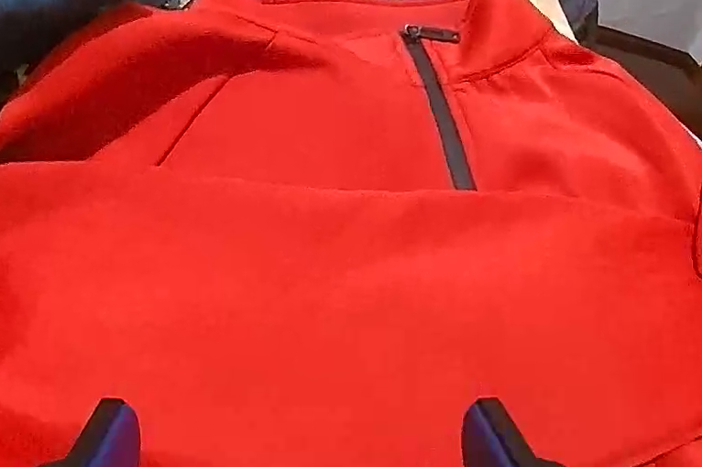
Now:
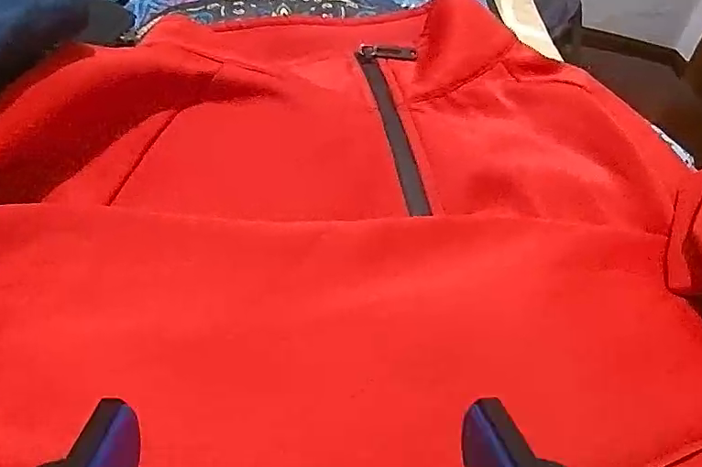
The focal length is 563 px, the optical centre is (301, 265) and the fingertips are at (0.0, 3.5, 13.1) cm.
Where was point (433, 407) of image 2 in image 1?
[458, 379]
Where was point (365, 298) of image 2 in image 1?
[412, 266]
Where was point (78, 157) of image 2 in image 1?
[128, 116]
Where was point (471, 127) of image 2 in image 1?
[512, 109]
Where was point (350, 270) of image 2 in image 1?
[390, 239]
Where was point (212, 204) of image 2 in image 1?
[261, 169]
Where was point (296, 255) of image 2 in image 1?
[339, 222]
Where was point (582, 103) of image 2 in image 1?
[617, 94]
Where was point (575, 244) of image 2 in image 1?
[610, 225]
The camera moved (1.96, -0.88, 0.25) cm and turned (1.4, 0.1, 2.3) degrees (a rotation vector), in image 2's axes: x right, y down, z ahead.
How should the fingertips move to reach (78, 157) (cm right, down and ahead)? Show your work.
Match in image 1: (128, 116)
Lens distortion: too large to triangulate
Estimated depth: about 24.8 cm
Right of the camera: about -10.6 cm
Down from the camera: about -5.2 cm
Offset = (right, down, depth) - fingertips = (-10.6, -5.2, 24.8) - (0.0, 3.5, 13.1) = (-10.6, -8.7, 11.7) cm
Is that point where the fingertips would close? no
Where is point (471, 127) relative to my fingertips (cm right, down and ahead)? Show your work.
Match in image 1: (512, 109)
Lens distortion: too large to triangulate
Estimated depth: about 28.1 cm
Right of the camera: about 8.9 cm
Down from the camera: about -7.3 cm
Offset = (right, down, depth) - fingertips = (8.9, -7.3, 28.1) - (0.0, 3.5, 13.1) = (8.9, -10.8, 15.0) cm
Is that point where the fingertips would close? no
